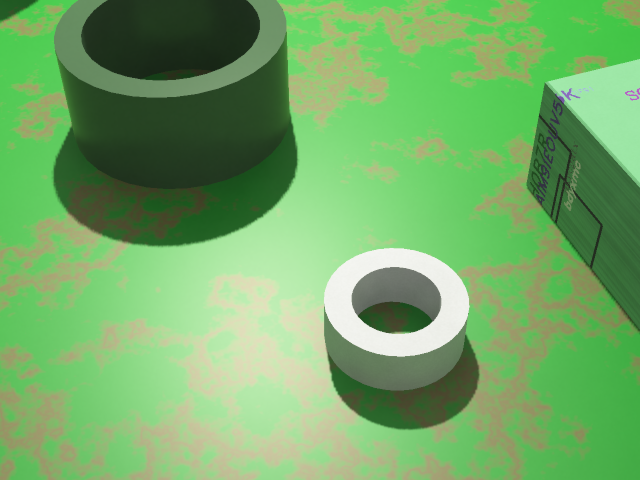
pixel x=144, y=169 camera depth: 42.5 cm
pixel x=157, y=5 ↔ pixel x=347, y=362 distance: 20.5 cm
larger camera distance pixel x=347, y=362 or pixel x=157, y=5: pixel x=157, y=5
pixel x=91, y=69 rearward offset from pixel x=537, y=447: 7.3 cm
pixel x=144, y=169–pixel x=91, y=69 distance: 4.6 cm
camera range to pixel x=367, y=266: 37.1 cm
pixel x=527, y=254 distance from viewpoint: 40.2 cm
